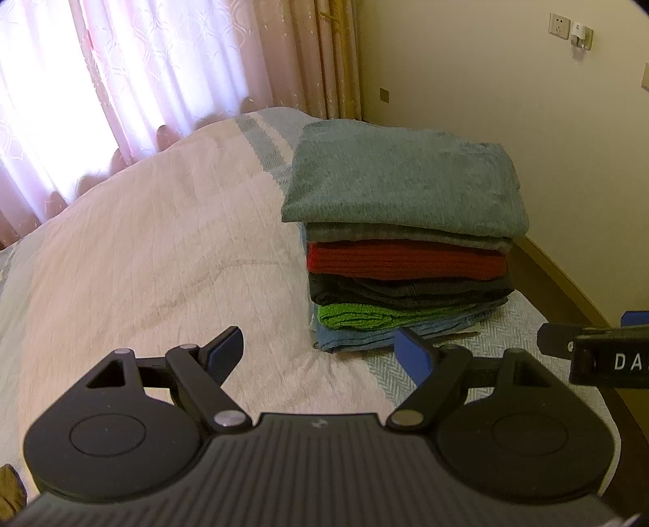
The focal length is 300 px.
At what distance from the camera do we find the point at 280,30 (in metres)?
1.39

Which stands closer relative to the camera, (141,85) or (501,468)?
(501,468)

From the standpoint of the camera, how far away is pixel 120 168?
1327mm

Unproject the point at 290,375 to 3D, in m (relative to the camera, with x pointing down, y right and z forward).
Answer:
(0.191, -0.050, 0.455)

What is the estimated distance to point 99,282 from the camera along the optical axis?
2.030 ft

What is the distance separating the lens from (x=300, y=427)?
0.186ft

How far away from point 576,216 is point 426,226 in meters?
1.29

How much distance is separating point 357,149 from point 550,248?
1443 mm

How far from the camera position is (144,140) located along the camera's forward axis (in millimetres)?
1328

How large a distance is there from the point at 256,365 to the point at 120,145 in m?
1.44

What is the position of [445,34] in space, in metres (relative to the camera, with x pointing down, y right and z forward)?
(-1.131, 0.631, 1.117)

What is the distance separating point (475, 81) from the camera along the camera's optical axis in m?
1.16

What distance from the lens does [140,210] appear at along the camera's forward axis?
0.76m

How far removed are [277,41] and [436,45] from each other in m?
0.92

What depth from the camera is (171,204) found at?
29.61 inches

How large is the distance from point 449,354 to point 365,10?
83.99 inches

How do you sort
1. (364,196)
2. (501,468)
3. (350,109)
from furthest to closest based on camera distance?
(350,109) > (364,196) > (501,468)

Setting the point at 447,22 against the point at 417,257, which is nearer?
the point at 417,257

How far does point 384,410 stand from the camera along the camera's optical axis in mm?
399

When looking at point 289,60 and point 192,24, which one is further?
point 289,60

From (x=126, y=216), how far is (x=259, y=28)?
1384 mm

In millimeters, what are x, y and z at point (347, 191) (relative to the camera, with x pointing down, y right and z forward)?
(-70, 28, 317)

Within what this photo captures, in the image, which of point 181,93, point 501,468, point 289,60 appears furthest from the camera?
point 289,60
